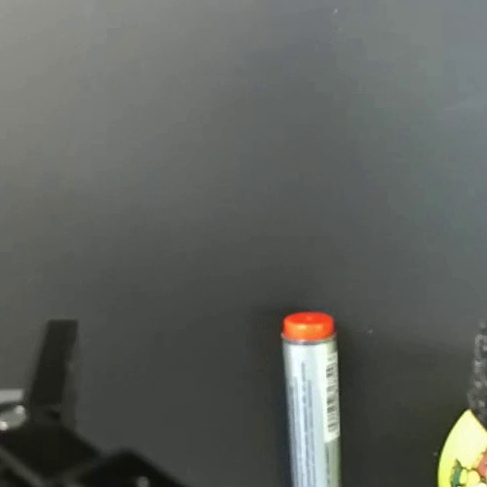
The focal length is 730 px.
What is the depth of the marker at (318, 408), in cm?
25.8
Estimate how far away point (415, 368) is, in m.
0.276
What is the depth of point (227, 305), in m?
0.277
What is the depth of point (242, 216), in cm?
27.0
